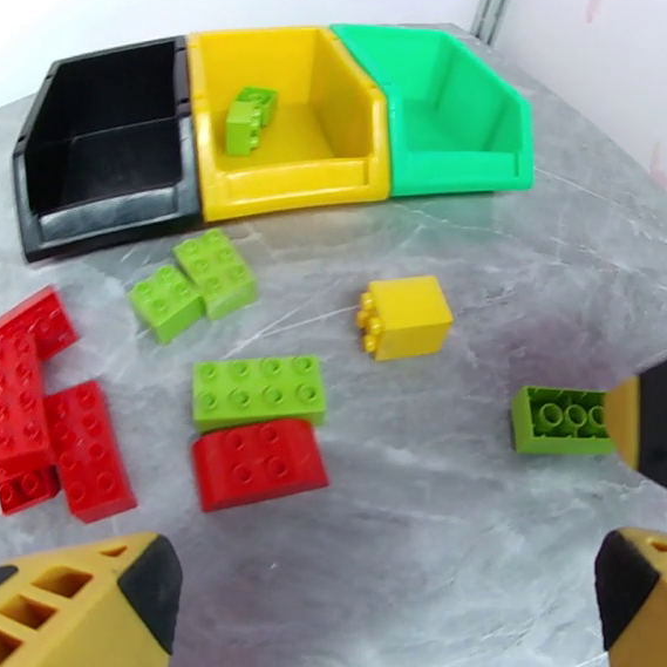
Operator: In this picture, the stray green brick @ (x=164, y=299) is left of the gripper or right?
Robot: left
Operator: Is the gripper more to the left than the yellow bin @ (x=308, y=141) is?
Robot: no
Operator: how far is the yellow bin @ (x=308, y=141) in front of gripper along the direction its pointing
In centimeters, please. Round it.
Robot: 34 centimeters
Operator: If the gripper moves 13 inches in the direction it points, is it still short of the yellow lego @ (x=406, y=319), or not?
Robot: no
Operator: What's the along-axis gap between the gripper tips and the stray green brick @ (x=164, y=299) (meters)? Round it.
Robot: 0.16 meters
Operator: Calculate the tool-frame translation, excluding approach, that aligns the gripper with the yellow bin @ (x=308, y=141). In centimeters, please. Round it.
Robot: left by 7 centimeters, up by 4 centimeters
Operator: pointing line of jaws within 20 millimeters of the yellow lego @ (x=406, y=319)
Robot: no
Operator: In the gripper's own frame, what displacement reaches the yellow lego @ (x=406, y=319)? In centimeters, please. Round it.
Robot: right by 1 centimeter, down by 3 centimeters, forward by 17 centimeters
